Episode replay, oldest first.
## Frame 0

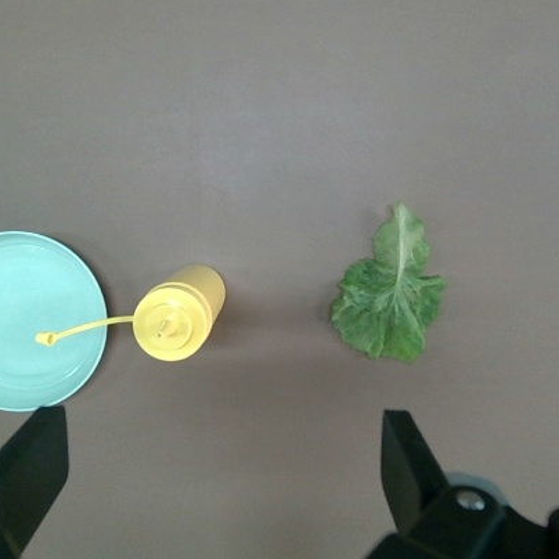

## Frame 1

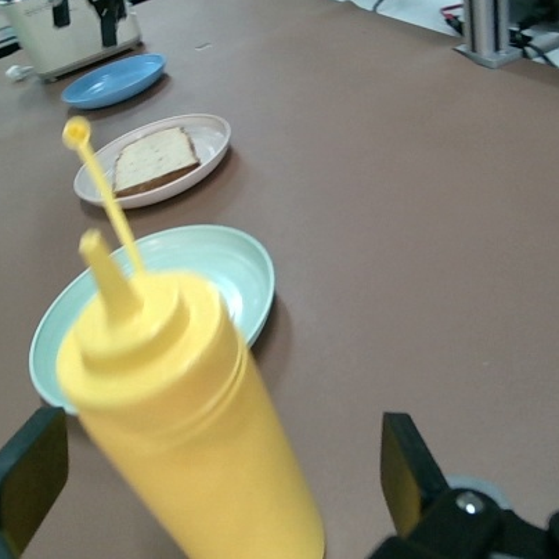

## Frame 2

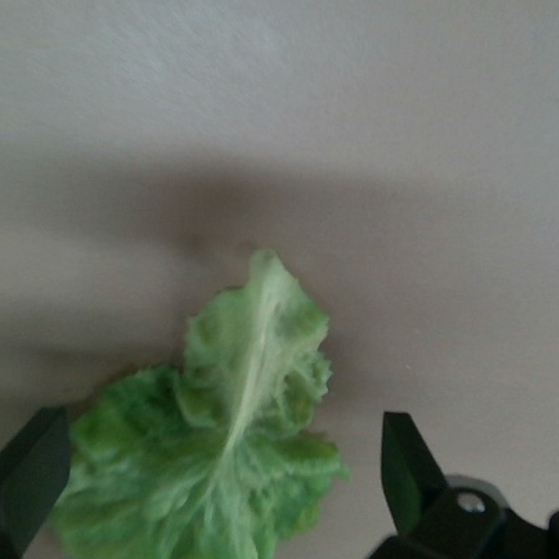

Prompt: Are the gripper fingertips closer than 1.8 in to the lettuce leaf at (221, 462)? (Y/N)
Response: N.

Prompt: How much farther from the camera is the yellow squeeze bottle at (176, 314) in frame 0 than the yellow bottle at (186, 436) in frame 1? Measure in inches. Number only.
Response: 10.7

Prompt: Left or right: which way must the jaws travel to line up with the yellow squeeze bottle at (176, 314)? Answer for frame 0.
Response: left

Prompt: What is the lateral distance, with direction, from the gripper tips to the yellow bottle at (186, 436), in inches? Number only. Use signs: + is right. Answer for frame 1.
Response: -0.5

